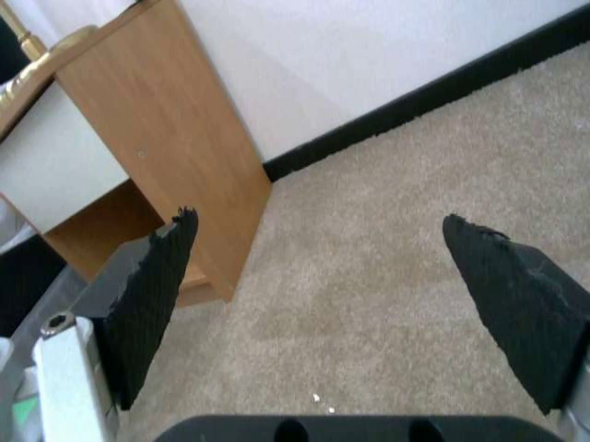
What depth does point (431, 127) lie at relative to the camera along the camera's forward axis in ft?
2.050

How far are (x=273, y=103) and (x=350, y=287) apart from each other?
0.423 meters

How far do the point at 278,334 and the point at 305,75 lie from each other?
439 mm

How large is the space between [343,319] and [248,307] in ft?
0.725

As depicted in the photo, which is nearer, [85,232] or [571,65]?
[571,65]

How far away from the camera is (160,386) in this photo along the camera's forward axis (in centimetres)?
61.1

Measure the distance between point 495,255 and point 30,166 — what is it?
2.397ft

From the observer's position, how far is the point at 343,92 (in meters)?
0.691

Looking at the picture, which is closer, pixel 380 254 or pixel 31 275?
pixel 380 254

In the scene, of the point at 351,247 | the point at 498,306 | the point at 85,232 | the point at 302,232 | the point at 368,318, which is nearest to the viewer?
the point at 498,306

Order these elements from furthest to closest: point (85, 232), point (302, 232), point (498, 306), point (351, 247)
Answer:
point (85, 232) → point (302, 232) → point (351, 247) → point (498, 306)

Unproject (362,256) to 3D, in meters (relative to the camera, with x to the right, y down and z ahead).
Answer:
(0.116, 0.046, 0.521)

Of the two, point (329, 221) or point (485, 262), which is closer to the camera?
point (485, 262)

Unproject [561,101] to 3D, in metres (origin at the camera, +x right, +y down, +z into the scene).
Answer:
(0.430, -0.147, 0.482)

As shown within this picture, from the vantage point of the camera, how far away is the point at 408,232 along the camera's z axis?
497 millimetres

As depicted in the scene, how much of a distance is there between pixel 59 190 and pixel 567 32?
3.161ft

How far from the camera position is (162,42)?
61.5 centimetres

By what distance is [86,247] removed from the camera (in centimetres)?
78.2

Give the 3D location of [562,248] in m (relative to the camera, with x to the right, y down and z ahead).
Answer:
(0.318, 0.024, 0.355)

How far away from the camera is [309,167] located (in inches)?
31.58

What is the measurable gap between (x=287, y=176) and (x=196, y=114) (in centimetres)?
28.1

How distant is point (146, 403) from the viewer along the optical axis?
0.606 meters

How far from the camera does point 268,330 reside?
0.538 metres
